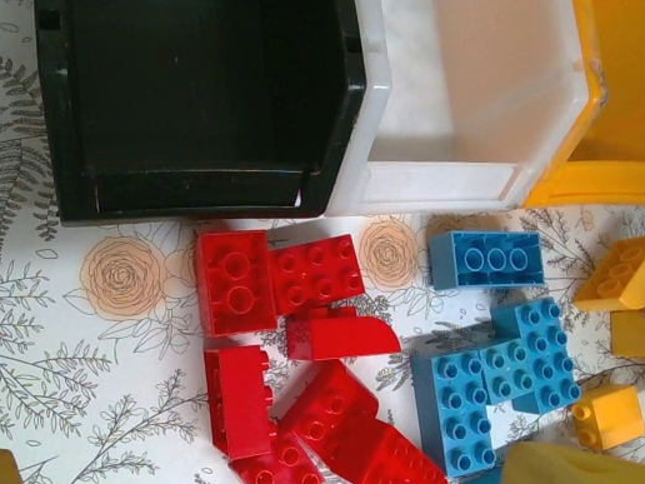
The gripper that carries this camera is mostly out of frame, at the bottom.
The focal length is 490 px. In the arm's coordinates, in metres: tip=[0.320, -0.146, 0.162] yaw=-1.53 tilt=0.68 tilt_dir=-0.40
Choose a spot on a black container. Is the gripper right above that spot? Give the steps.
Black container: at (199, 101)
Spot straight below the gripper: (161, 408)
Error right in the picture ≈ 0.016 m
Error up in the picture ≈ 0.152 m
Picture right, in the arm's axes = (cos(yaw), sin(yaw)) = (cos(-1.53), sin(-1.53)) = (0.041, -0.999)
Picture up, in the arm's axes = (-sin(yaw), cos(yaw)) = (0.999, 0.041)
Move = error right × picture right + error up × picture up = 0.016 × (0.041, -0.999) + 0.152 × (0.999, 0.041) = (0.153, -0.010) m
New position = tip + move = (0.320, -0.146) + (0.153, -0.010) = (0.473, -0.156) m
Length of the move = √(0.153² + (-0.010)²) = 0.153 m
Lined up (within 0.02 m)? 0.153 ≥ 0.02, so no
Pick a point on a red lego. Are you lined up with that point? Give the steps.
Red lego: at (318, 273)
Spot straight below the gripper: (161, 408)
Error right in the picture ≈ 0.074 m
Error up in the picture ≈ 0.064 m
Picture right, in the arm's axes = (cos(yaw), sin(yaw)) = (cos(-1.53), sin(-1.53)) = (0.041, -0.999)
Picture up, in the arm's axes = (-sin(yaw), cos(yaw)) = (0.999, 0.041)
Move = error right × picture right + error up × picture up = 0.074 × (0.041, -0.999) + 0.064 × (0.999, 0.041) = (0.067, -0.071) m
New position = tip + move = (0.320, -0.146) + (0.067, -0.071) = (0.387, -0.217) m
Length of the move = √(0.067² + (-0.071)²) = 0.098 m
Lined up (within 0.02 m)? 0.098 ≥ 0.02, so no
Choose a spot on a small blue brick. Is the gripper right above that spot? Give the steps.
Small blue brick: at (449, 382)
Spot straight below the gripper: (161, 408)
Error right in the picture ≈ 0.150 m
Error up in the picture ≈ 0.008 m
Picture right, in the arm's axes = (cos(yaw), sin(yaw)) = (cos(-1.53), sin(-1.53)) = (0.041, -0.999)
Picture up, in the arm's axes = (-sin(yaw), cos(yaw)) = (0.999, 0.041)
Move = error right × picture right + error up × picture up = 0.150 × (0.041, -0.999) + 0.008 × (0.999, 0.041) = (0.014, -0.150) m
New position = tip + move = (0.320, -0.146) + (0.014, -0.150) = (0.334, -0.296) m
Length of the move = √(0.014² + (-0.150)²) = 0.151 m
Lined up (within 0.02 m)? 0.151 ≥ 0.02, so no
